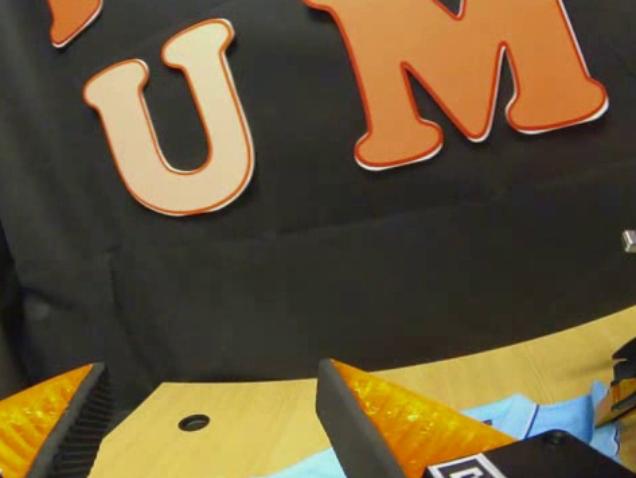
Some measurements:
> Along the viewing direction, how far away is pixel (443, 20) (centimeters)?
49.1 centimeters.
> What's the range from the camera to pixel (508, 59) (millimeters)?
497 millimeters.
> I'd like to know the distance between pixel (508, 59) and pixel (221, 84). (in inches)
16.3 inches.
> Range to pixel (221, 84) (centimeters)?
57.2 centimeters.
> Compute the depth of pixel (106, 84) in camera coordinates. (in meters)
0.600 meters.
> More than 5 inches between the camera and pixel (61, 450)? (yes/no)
No.
